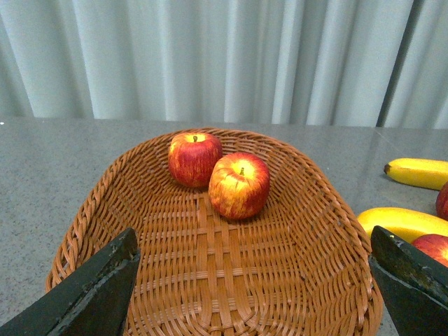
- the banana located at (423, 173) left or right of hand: Right
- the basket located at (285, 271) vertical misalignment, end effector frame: Down 14.1 cm
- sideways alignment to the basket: Right 4.7 cm
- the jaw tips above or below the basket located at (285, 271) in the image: Above
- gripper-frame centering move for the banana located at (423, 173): Right 27.8 cm, then down 13.3 cm
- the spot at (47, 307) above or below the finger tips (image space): Below
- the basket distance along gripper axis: 9.8 cm
